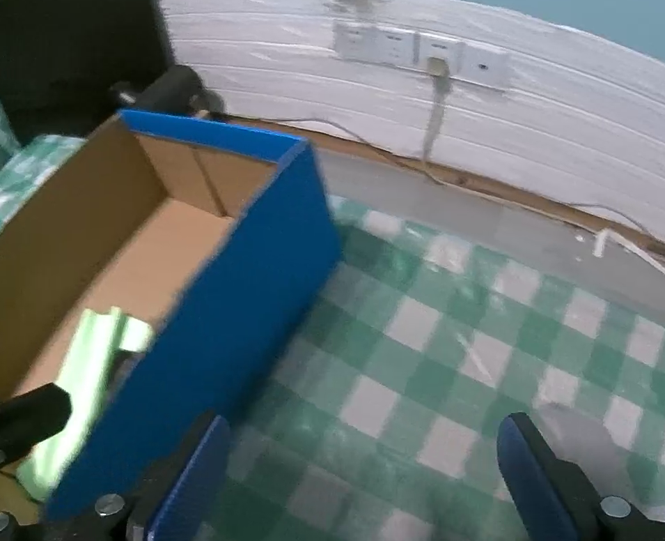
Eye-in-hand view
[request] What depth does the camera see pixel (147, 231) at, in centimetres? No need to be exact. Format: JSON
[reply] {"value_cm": 40}
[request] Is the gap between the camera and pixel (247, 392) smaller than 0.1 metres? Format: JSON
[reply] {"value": false}
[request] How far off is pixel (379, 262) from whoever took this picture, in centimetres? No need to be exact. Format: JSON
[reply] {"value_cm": 33}
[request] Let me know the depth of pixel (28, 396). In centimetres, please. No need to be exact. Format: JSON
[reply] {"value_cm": 11}
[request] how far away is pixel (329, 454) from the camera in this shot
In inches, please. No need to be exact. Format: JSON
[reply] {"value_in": 10}
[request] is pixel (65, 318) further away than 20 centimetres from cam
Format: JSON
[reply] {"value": true}
